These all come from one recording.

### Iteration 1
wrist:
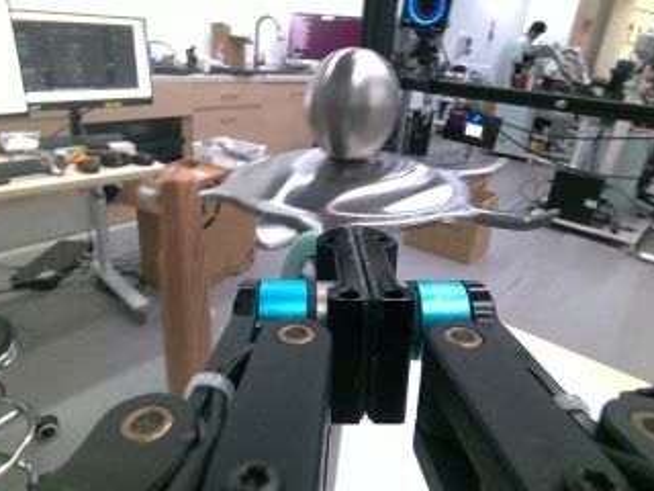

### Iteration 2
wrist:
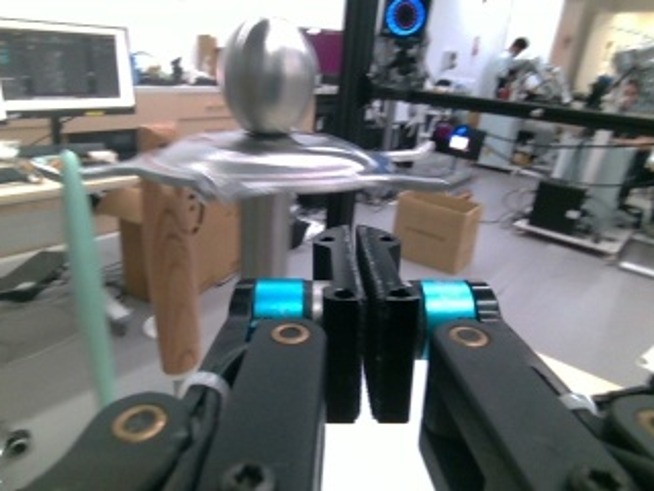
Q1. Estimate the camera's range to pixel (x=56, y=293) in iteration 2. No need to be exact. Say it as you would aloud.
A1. one hundred ninety-six centimetres

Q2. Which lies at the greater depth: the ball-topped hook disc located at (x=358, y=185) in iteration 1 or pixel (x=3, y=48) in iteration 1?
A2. pixel (x=3, y=48) in iteration 1

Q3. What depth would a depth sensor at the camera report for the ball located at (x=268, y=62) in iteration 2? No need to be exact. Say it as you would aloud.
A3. thirteen centimetres

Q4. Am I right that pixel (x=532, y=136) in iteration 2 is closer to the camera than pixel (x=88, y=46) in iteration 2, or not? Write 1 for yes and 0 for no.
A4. 0

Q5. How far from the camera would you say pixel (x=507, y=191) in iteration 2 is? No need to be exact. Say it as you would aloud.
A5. four hundred five centimetres

